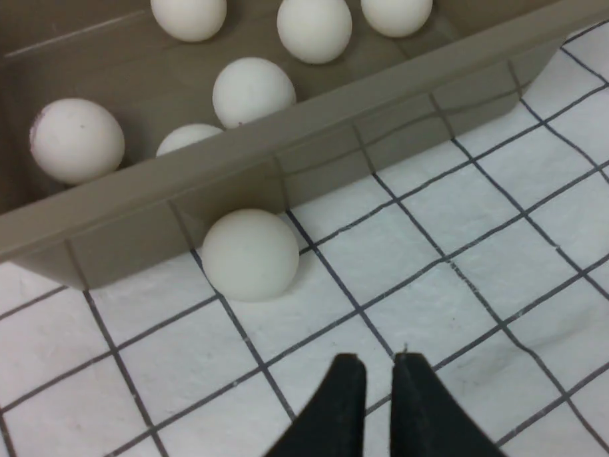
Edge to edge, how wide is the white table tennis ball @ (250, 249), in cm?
Roughly 4.0 cm
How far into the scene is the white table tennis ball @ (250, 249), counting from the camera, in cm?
Roughly 24.3 cm
